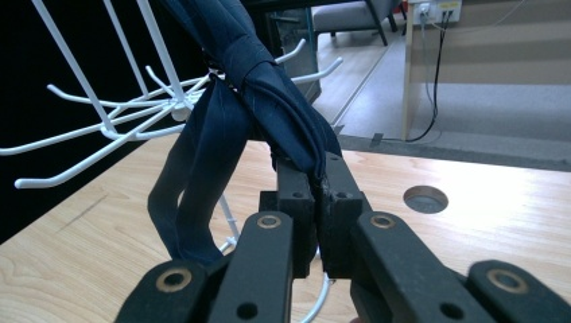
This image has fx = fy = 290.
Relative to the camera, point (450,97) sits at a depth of 1.833 meters.
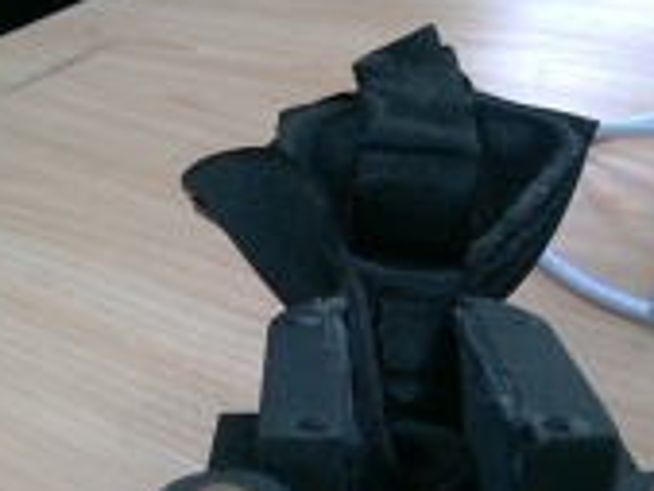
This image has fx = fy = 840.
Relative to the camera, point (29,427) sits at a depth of 0.227 meters.
